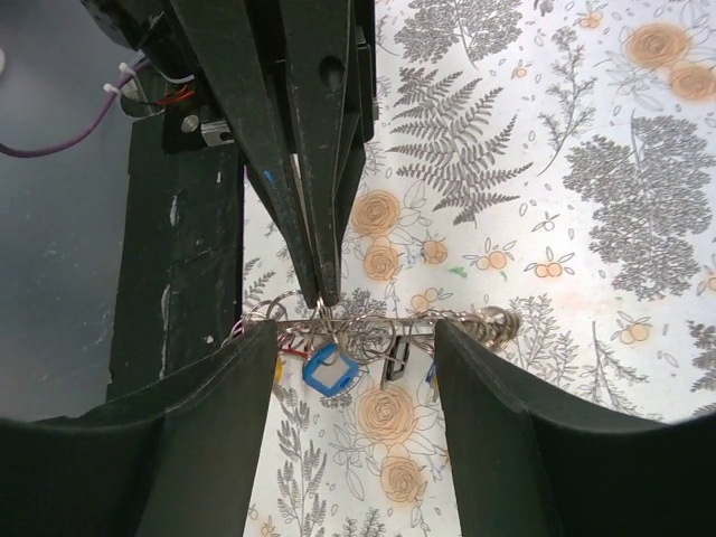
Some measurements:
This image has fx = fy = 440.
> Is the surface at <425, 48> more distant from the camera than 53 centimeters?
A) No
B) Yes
A
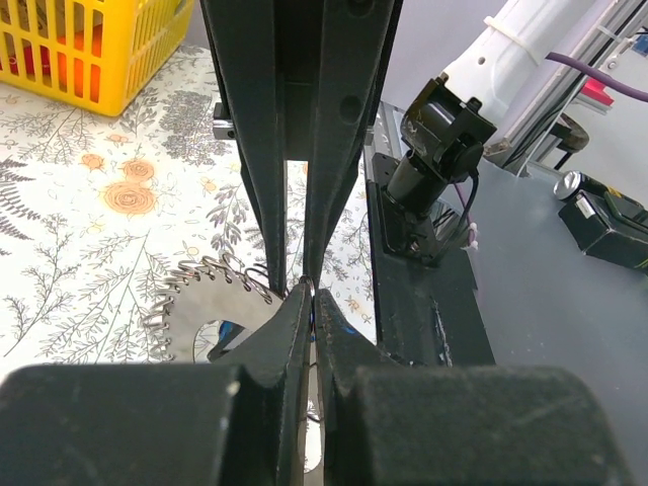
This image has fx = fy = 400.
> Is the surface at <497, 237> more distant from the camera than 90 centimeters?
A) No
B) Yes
A
